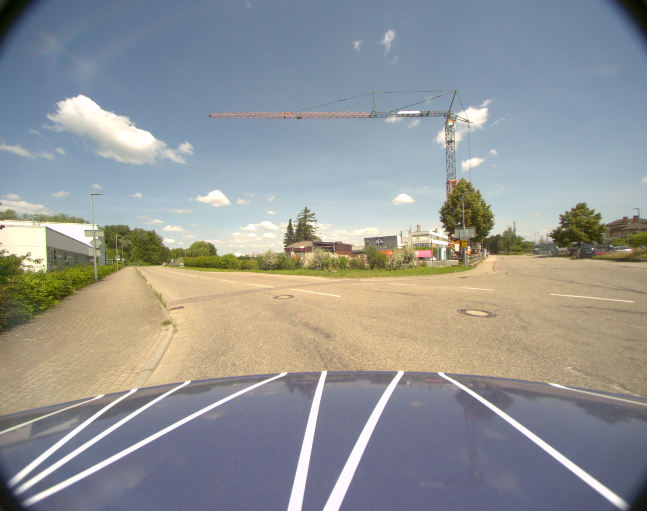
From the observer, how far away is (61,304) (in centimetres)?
845

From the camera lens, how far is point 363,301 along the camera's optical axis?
7997 millimetres

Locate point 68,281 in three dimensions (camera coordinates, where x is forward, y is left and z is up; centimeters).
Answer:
(975, 1101, -99)

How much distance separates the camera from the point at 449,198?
1247 inches

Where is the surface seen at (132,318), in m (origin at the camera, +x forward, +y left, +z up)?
(6.36, 5.39, -1.69)

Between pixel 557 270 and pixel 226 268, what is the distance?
3722cm

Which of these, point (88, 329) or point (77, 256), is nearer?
point (88, 329)

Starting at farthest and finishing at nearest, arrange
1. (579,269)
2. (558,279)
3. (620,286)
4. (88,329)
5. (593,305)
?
(579,269) → (558,279) → (620,286) → (593,305) → (88,329)

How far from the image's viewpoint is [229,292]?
440 inches

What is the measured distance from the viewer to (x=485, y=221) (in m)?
29.8

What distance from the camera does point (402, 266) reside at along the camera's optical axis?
65.8 ft

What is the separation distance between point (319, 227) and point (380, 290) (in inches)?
2691

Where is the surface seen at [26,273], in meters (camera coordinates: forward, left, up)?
(7.60, 9.97, -0.52)

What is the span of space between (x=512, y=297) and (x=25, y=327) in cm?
1376

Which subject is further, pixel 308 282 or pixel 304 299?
pixel 308 282

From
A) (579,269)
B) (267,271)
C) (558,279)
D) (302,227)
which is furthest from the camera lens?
(302,227)

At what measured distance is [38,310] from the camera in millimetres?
6556

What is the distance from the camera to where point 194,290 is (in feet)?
40.9

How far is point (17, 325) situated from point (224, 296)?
5.39 m

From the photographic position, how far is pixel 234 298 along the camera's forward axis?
936cm

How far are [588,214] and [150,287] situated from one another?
64743mm

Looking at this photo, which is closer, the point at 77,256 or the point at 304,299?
the point at 304,299

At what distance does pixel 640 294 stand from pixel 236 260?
115 feet
